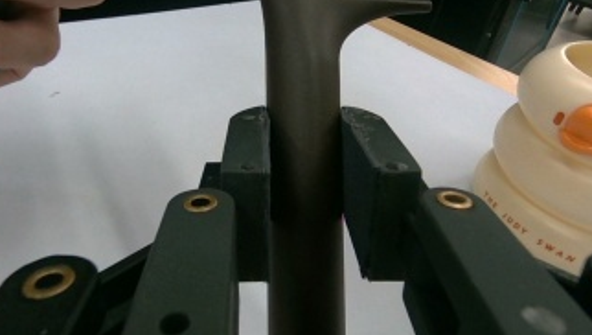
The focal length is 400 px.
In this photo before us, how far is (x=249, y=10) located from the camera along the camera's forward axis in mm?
507

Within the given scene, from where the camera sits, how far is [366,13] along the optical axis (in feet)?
0.310

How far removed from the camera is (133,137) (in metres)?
0.274

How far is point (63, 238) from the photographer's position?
202mm

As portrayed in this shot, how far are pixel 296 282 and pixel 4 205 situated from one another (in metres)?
0.201

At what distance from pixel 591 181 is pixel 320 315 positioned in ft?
0.515

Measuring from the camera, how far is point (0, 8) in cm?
13.1

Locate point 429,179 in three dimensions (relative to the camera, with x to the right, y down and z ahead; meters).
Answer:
(0.090, 0.008, 0.276)

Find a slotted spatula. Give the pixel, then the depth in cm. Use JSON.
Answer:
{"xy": [304, 115], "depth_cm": 9.0}

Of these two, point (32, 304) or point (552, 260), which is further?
point (552, 260)

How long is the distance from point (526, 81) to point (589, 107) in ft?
0.127

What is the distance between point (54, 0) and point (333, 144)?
11.6cm

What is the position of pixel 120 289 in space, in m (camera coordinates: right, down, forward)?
(-0.030, 0.021, 0.067)

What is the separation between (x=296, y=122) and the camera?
90 mm

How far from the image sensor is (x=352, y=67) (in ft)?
1.324

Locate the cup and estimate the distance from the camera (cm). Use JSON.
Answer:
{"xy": [583, 159], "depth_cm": 18.1}

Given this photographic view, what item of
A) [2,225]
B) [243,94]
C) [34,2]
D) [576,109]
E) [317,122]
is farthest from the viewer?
[243,94]

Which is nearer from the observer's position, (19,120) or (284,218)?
(284,218)

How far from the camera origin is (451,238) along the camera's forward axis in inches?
2.48
